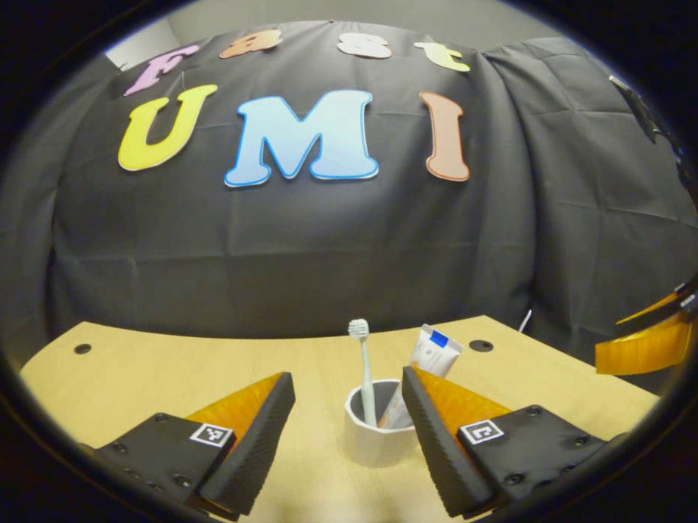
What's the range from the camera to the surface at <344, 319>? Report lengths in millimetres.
617 millimetres

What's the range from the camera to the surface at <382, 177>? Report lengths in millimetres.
593 millimetres

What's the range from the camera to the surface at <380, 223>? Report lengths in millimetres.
604 millimetres

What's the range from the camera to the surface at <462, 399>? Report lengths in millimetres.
92 millimetres

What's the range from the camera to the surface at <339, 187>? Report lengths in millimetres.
579 millimetres

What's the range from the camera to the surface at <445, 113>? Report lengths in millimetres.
605 millimetres

